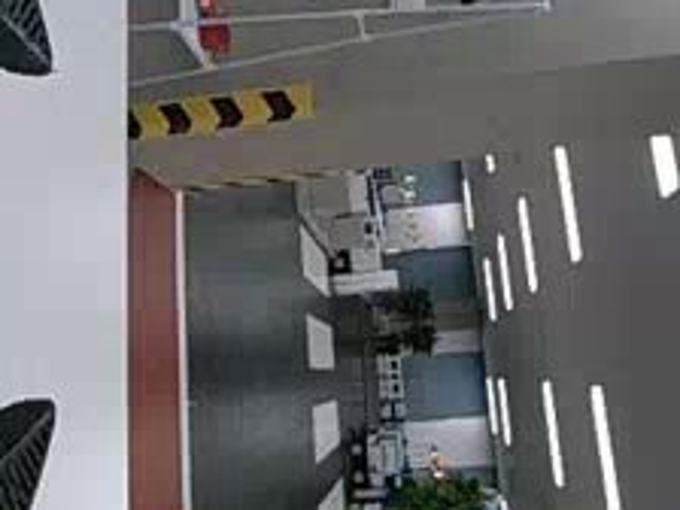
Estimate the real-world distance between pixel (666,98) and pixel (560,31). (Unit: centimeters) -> The distance is about 56.2 cm.
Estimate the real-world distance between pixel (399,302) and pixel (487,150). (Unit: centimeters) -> The distance is about 1136.7 cm.
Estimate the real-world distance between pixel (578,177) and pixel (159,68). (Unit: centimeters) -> The distance is about 471.1 cm.
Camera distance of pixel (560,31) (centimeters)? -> Maybe 216.4 cm.
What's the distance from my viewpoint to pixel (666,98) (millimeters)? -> About 2428 mm.
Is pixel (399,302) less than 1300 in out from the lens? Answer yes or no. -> yes
